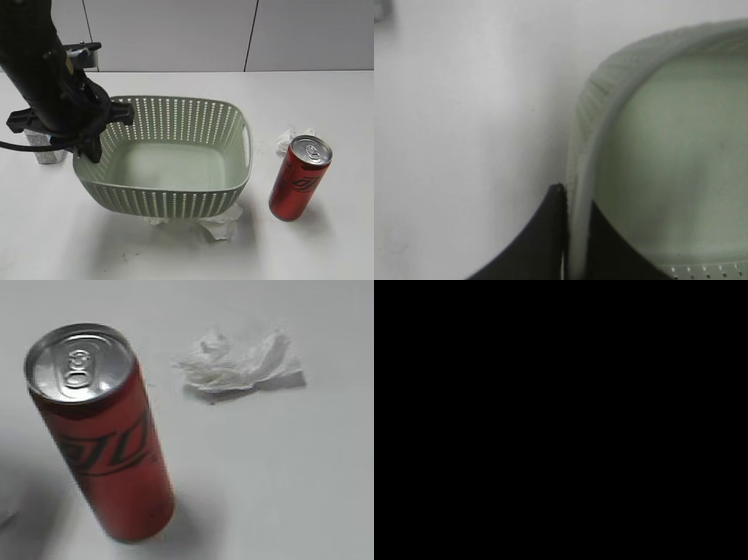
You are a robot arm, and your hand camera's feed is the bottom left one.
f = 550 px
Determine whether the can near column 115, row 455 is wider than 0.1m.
no

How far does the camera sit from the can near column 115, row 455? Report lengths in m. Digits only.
0.301

